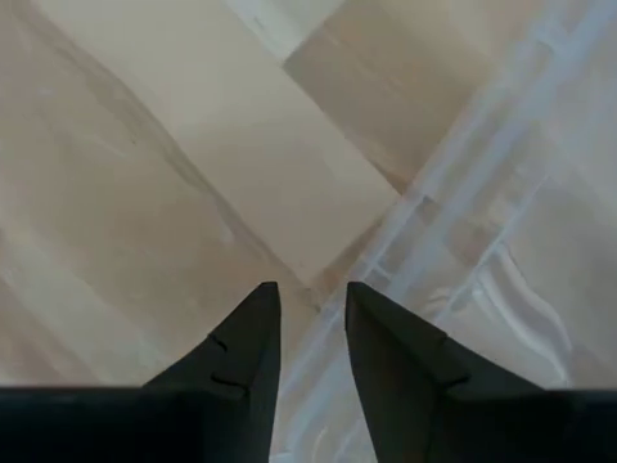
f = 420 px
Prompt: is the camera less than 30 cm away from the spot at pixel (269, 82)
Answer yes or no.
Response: Yes

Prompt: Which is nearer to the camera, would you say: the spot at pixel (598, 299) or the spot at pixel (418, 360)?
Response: The spot at pixel (418, 360)

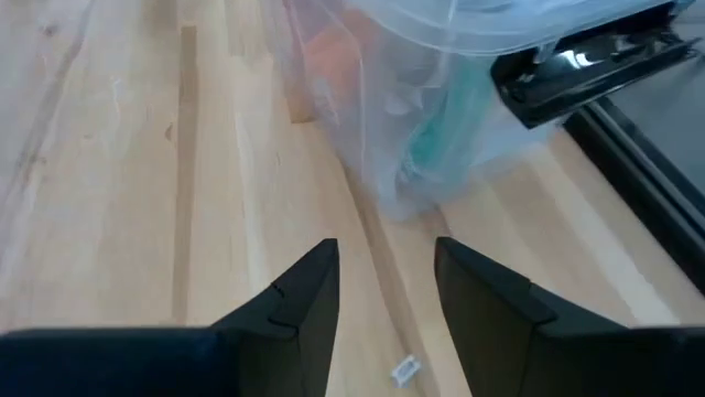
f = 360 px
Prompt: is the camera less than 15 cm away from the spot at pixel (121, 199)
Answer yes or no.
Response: No

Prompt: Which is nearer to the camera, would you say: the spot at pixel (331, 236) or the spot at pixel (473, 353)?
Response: The spot at pixel (473, 353)

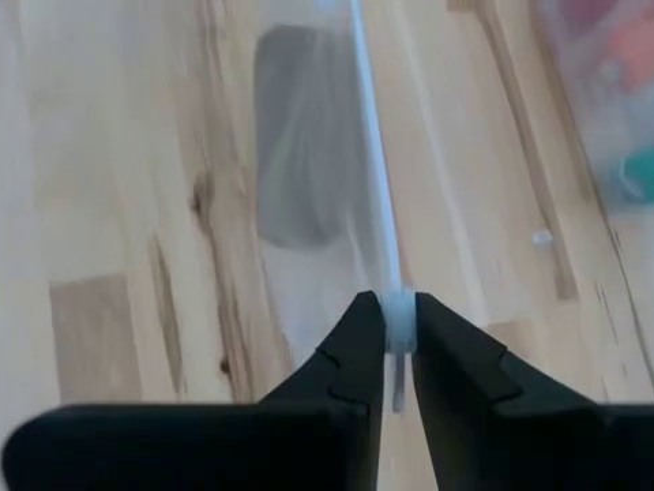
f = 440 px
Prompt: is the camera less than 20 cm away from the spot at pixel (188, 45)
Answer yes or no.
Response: No

